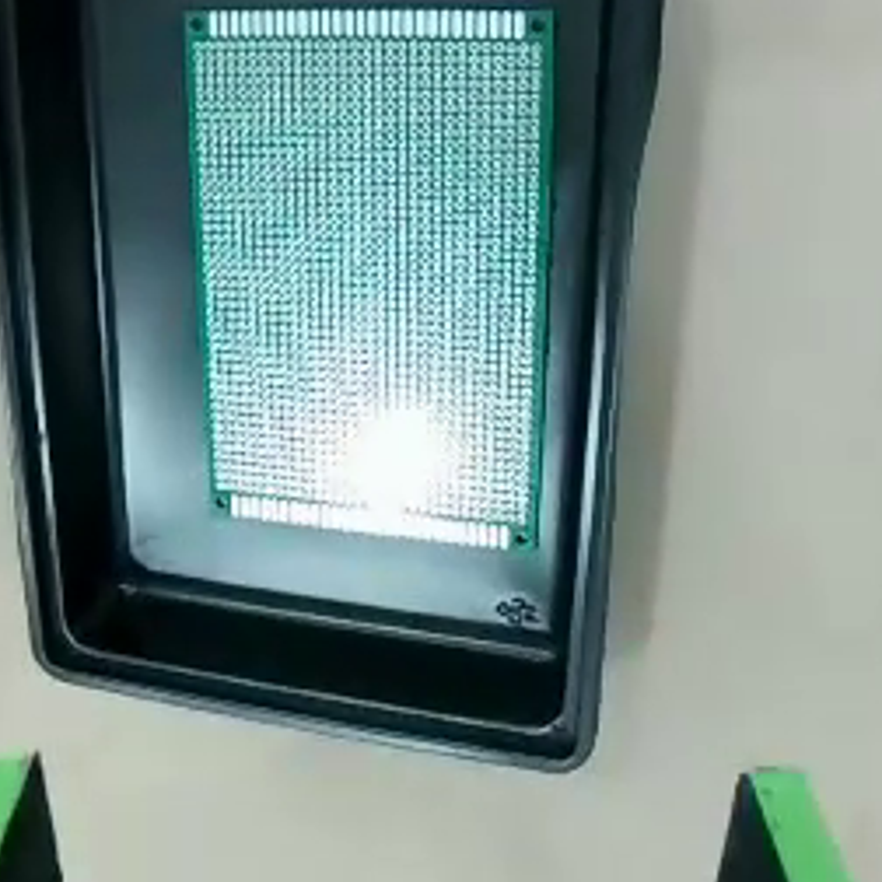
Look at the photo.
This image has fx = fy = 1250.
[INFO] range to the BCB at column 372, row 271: 27.1 centimeters
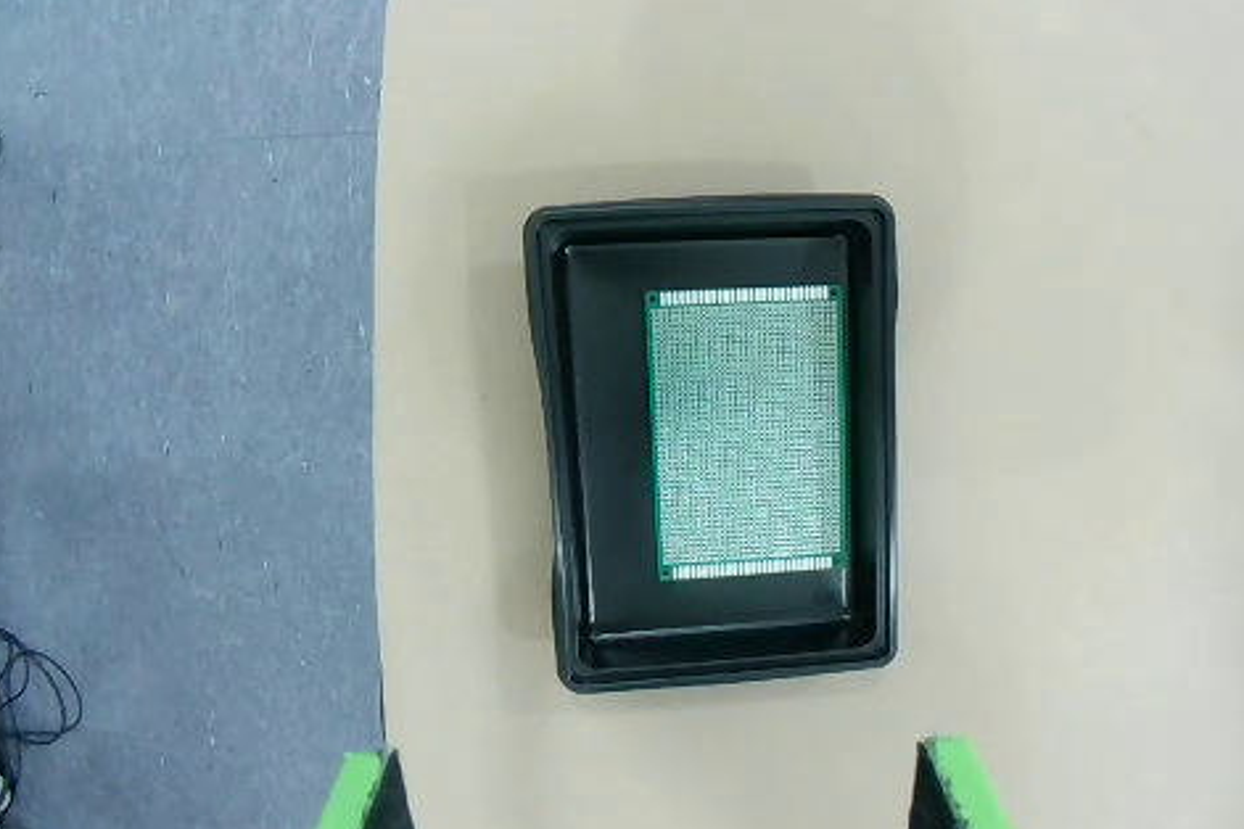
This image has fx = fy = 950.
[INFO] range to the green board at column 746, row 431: 38.7 centimeters
